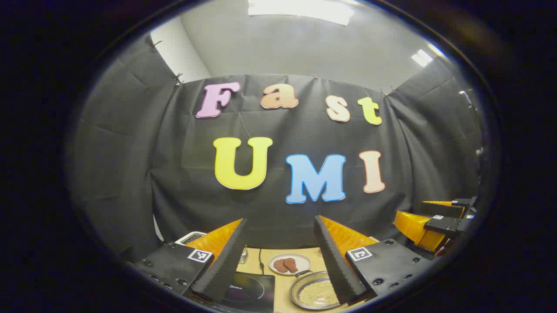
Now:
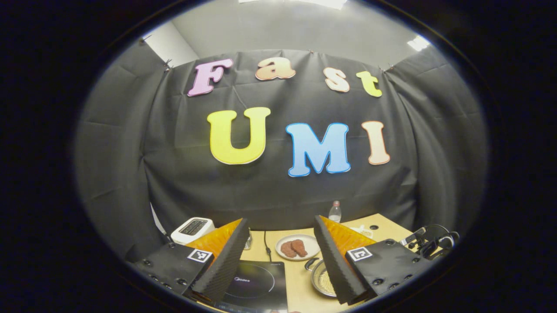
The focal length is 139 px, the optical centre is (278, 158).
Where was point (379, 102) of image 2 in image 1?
[378, 130]
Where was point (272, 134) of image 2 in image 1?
[273, 164]
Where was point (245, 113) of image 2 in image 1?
[249, 142]
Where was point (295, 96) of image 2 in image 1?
[296, 127]
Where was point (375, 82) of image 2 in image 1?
[376, 109]
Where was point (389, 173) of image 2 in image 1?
[383, 200]
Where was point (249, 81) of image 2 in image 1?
[254, 108]
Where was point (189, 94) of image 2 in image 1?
[198, 115]
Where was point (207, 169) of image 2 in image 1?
[210, 190]
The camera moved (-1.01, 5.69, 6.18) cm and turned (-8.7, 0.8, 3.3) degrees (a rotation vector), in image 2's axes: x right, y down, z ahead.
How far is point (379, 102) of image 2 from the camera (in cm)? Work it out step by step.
Same point in image 1: (378, 130)
Lens distortion: too large to triangulate
Estimated depth: about 76.8 cm
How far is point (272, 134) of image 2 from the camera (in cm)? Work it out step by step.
Same point in image 1: (273, 164)
Lens distortion: small
With the camera's turn undone = (273, 164) rotated by (8.7, -0.8, -3.3) degrees = (271, 143)
Disparity in y = 143 - 134 = 9 px, too small to triangulate
Estimated depth: about 71.4 cm
